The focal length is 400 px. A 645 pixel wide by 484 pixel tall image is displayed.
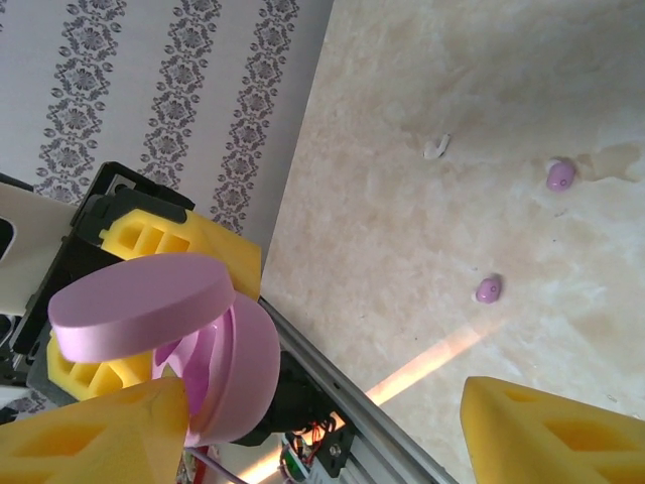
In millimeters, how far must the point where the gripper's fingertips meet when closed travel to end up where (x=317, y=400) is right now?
447

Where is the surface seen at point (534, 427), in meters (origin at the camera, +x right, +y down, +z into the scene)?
(0.036, 0.031, 0.067)

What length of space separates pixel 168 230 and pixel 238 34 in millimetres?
660

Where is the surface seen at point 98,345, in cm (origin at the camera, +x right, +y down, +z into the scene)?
(-4.5, 2.0, 7.9)

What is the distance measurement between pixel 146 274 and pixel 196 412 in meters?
0.037

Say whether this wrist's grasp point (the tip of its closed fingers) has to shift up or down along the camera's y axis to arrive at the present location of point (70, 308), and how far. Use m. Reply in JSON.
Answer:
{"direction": "up", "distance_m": 0.021}

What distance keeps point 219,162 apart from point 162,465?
2.251 ft

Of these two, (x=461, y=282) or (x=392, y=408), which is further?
(x=392, y=408)

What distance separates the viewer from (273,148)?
0.763m

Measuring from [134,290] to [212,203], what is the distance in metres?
0.664

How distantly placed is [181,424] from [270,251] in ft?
2.098

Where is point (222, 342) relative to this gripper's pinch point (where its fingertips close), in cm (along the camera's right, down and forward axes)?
(-2.4, -1.3, -0.1)

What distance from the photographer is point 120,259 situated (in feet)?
0.572

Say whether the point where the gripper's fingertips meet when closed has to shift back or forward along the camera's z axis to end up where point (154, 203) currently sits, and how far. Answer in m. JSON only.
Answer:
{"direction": "forward", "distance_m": 0.054}

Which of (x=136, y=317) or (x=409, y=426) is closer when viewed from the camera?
(x=136, y=317)

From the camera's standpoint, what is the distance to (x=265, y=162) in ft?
2.498

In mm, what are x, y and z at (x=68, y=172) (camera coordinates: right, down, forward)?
(-396, -114, 610)

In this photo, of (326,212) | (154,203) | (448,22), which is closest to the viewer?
(154,203)

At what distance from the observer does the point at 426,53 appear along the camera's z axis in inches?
17.97

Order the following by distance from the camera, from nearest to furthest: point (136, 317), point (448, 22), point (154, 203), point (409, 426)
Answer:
point (136, 317) → point (154, 203) → point (409, 426) → point (448, 22)

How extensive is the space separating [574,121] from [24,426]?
0.361 meters

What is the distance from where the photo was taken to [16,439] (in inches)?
2.53

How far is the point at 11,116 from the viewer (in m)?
0.561

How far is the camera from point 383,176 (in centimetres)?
48.7

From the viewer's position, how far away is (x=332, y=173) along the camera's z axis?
23.21 inches

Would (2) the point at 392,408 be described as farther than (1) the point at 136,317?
Yes

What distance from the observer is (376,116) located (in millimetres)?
520
